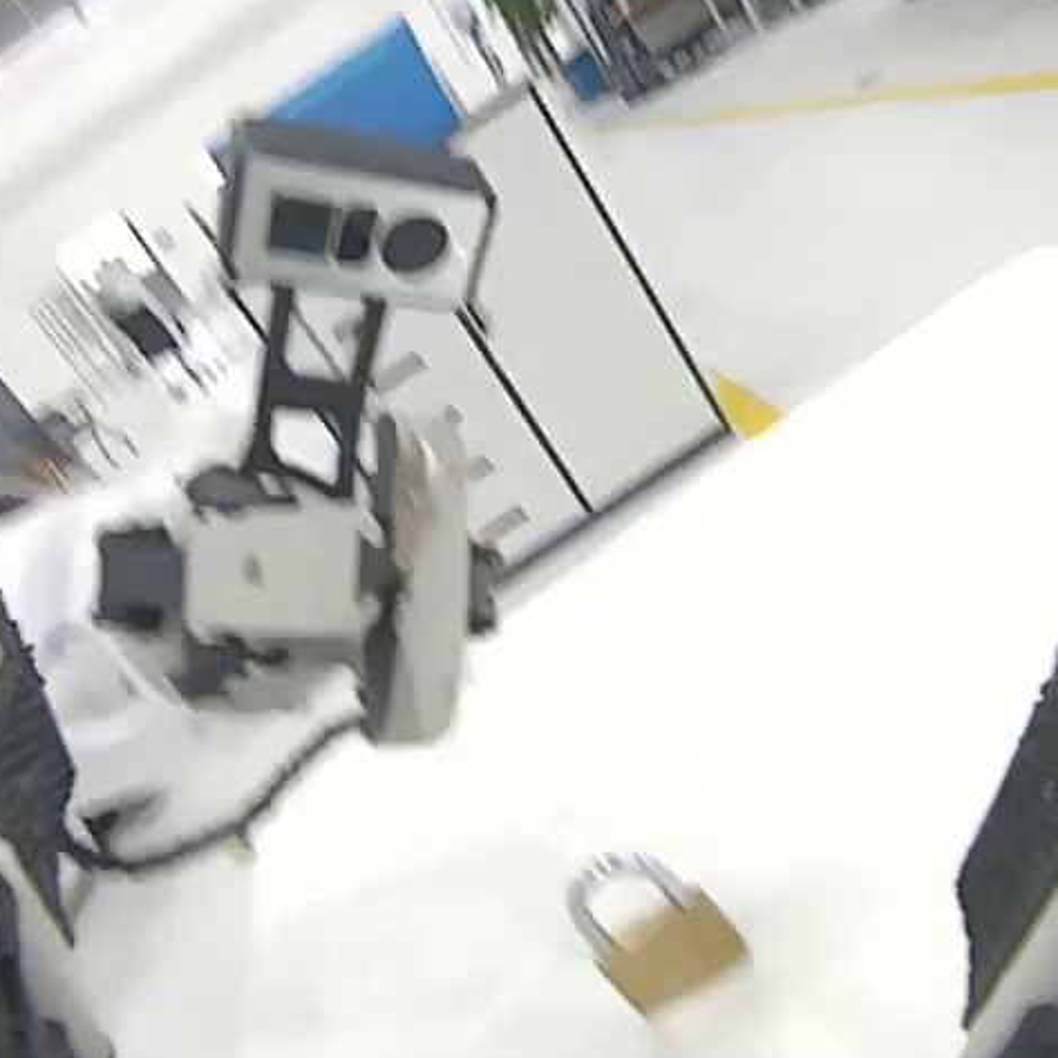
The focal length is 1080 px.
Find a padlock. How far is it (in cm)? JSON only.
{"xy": [681, 949], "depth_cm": 35.5}
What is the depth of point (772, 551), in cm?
54.5
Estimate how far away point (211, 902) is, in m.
1.814
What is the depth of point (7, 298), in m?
5.920
